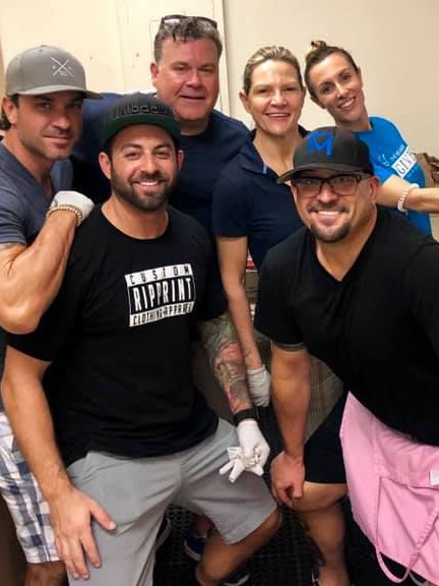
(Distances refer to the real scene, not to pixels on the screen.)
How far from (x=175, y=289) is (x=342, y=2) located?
2.41m

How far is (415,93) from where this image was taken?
353cm

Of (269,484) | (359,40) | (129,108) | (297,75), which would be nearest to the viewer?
(129,108)

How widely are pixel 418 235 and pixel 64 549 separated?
102cm

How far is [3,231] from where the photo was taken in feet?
4.78

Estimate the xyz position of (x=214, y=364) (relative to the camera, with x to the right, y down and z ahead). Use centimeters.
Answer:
(-1, 19, 190)

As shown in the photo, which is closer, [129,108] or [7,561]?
[129,108]

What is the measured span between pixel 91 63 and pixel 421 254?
2.59 metres

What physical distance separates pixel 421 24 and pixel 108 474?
112 inches

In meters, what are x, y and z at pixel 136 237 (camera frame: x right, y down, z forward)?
(-0.19, -0.13, 1.59)

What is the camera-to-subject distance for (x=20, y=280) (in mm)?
1389

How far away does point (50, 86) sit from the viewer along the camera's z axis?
1557mm

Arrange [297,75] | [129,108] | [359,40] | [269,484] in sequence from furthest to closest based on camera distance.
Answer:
[359,40]
[269,484]
[297,75]
[129,108]

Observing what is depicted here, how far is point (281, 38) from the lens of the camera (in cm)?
347

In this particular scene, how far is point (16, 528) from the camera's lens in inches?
66.7

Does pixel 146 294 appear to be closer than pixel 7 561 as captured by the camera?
Yes

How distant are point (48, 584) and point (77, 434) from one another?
372 millimetres

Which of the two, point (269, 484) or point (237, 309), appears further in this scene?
point (269, 484)

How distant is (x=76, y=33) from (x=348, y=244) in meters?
2.52

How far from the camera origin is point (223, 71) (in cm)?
349

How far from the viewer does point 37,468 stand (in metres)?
1.56

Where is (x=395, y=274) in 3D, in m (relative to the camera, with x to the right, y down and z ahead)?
(0.37, -0.04, 1.43)

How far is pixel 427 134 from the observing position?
11.8 ft
